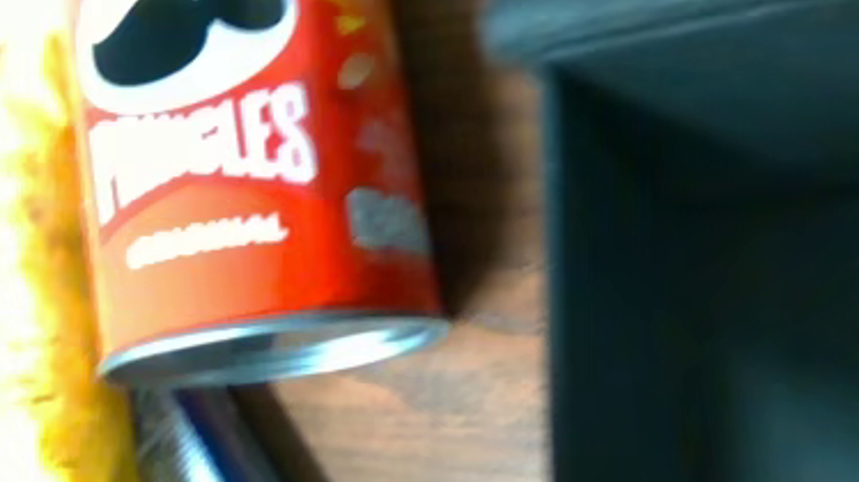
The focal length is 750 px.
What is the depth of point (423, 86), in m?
0.18
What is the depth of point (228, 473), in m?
0.18
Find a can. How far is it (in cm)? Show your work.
Pixel: (258, 237)
Edge pixels: (84, 173), (413, 139)
Size in pixels = sqrt((413 - 84)^2 + (173 - 139)^2) = 331 px
Real size ≈ 5.9 cm
Distance = focal length * real size / size in pixels = 750 * 5.9 / 331 = 13.4 cm
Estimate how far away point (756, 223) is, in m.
0.15
